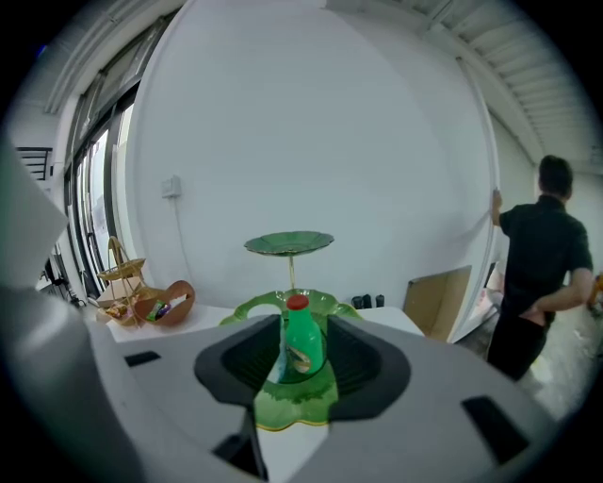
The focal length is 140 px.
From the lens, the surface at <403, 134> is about 17.2 inches away.
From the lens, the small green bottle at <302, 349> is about 4.3 inches away.
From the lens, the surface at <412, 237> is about 21.7 inches away.
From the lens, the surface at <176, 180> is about 17.9 inches away.
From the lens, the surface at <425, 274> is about 23.6 inches away.
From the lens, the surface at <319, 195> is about 19.7 inches away.
